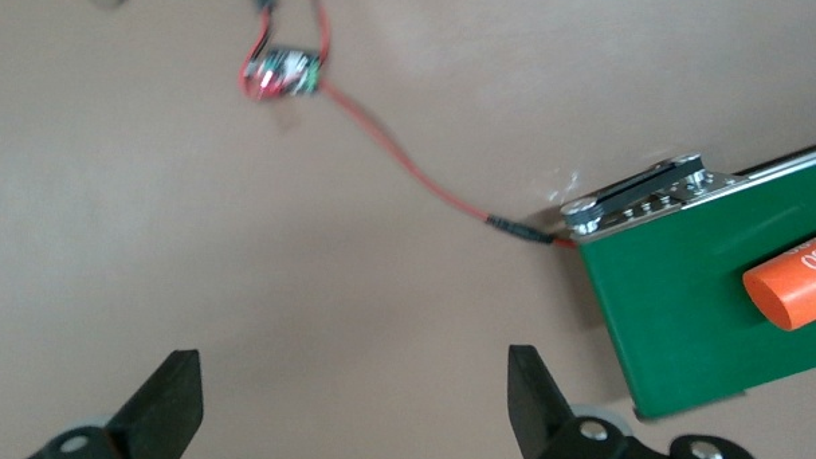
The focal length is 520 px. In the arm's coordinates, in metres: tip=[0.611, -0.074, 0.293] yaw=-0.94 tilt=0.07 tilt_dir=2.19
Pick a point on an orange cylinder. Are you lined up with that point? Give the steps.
Orange cylinder: pixel (781, 285)
Spot straight below the gripper: (402, 202)
Gap right in the picture ≈ 0.270 m
Gap up in the picture ≈ -0.046 m
Picture right, in the arm's axes = (cos(yaw), sin(yaw)) = (cos(-0.94), sin(-0.94)) = (0.590, -0.808)
Picture up, in the arm's axes = (-sin(yaw), cos(yaw)) = (0.808, 0.590)
Move = gap right · picture right + gap up · picture up = 0.270 · (0.590, -0.808) + (-0.046) · (0.808, 0.590) = (0.122, -0.245) m
New position = tip + move = (0.611, -0.074) + (0.122, -0.245) = (0.733, -0.319) m
Length of the move = √(0.122² + (-0.245)²) = 0.274 m
Lined up (within 0.02 m)? 0.274 ≥ 0.02, so no
